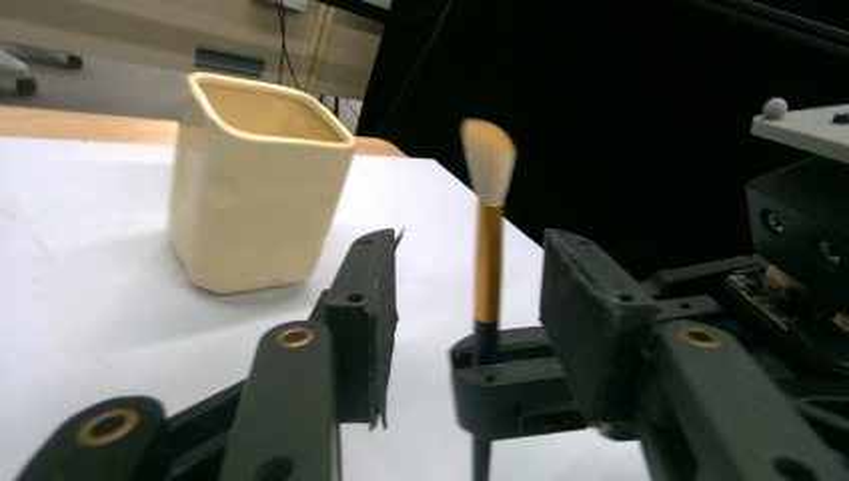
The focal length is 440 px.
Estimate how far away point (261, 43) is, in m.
1.34
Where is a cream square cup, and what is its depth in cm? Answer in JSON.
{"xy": [263, 153], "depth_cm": 21.1}
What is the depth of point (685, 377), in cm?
5.8
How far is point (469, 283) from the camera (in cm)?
38.1
